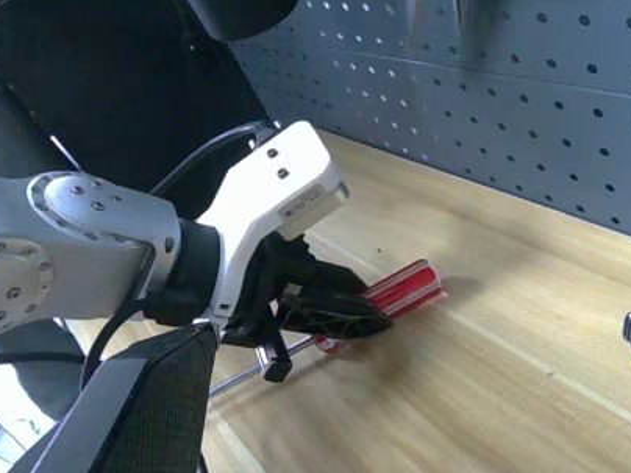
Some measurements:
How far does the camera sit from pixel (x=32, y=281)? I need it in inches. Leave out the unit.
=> 10
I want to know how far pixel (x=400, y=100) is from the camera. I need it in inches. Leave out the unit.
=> 19
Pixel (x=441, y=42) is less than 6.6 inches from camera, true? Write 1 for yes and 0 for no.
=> 0
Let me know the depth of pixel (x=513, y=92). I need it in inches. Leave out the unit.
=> 15
